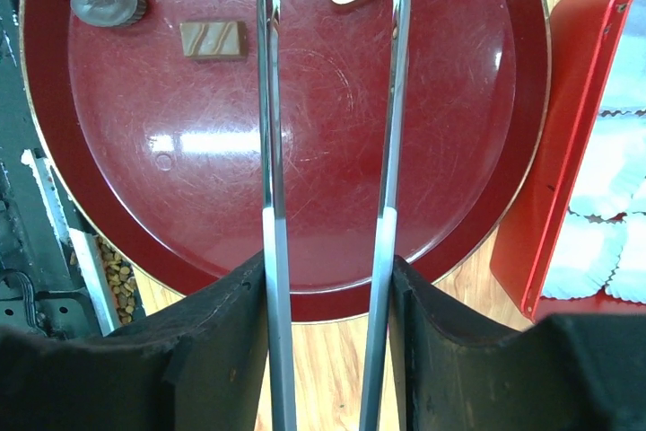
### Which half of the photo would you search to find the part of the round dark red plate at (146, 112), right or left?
Left

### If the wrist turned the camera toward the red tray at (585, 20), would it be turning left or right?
Right

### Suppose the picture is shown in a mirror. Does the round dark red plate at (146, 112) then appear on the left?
No

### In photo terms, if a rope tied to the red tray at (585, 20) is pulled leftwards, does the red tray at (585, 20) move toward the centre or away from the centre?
Toward the centre

